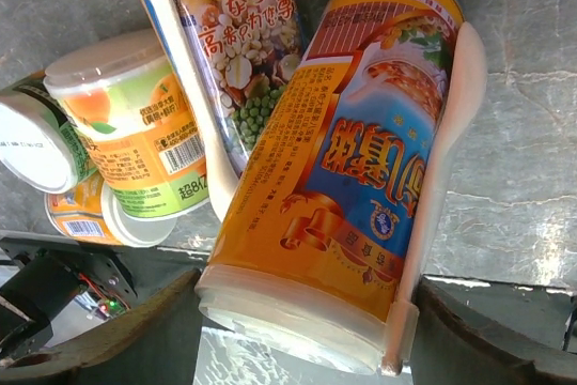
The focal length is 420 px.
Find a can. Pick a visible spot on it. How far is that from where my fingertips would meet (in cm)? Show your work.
Where the fingertips would meet: at (303, 285), depth ~ 14.9 cm
Can: at (118, 87), depth ~ 19.6 cm
Ahead = object depth - fingertip depth = 19.6 - 14.9 = 4.7 cm
Right of the fingertips ~ -8.8 cm
Down from the fingertips ~ -8.8 cm
Distance = sqrt(ahead**2 + right**2 + down**2) = sqrt(4.7**2 + (-8.8)**2 + (-8.8)**2) = 13.3 cm
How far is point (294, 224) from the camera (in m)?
0.115
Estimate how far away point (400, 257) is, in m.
0.122
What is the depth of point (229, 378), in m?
0.536
